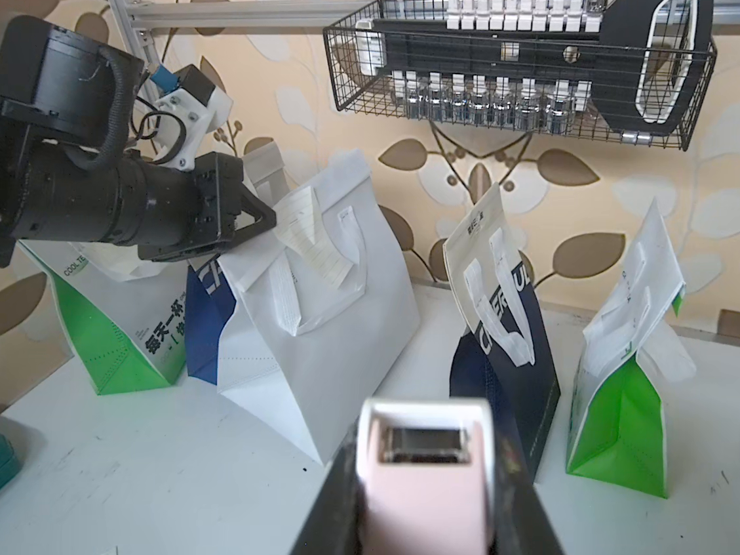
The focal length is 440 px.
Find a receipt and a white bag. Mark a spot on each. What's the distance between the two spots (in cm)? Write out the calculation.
Receipt: pixel (299, 219), depth ≈ 47.9 cm
White bag: pixel (312, 339), depth ≈ 47.9 cm
Difference across the image ≈ 12.3 cm
Depth difference = 47.9 - 47.9 = 0.0 cm
Distance = sqrt(difference across the image^2 + depth difference^2) = sqrt(12.3^2 + 0.0^2) = 12.3 cm
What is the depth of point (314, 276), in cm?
48.4
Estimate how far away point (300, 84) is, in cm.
71.3
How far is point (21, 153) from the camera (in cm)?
25.6
